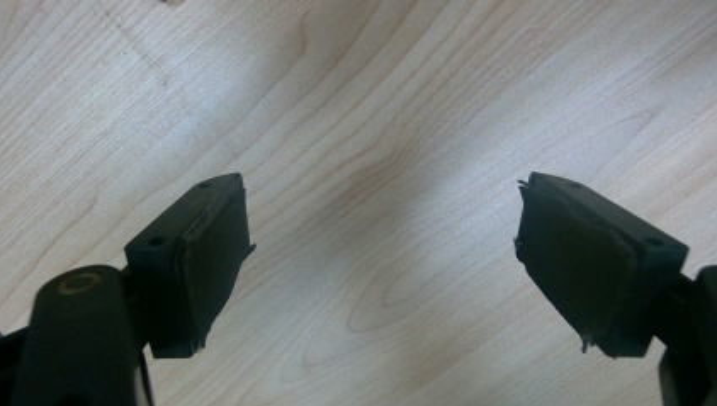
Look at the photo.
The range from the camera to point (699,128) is 16.7 cm.
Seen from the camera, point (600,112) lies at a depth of 16.7 cm.
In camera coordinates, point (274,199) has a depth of 17.6 cm.
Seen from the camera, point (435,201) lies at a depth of 17.4 cm.
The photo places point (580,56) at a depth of 16.5 cm.
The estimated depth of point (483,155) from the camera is 17.1 cm.
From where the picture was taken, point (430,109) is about 16.9 cm away.
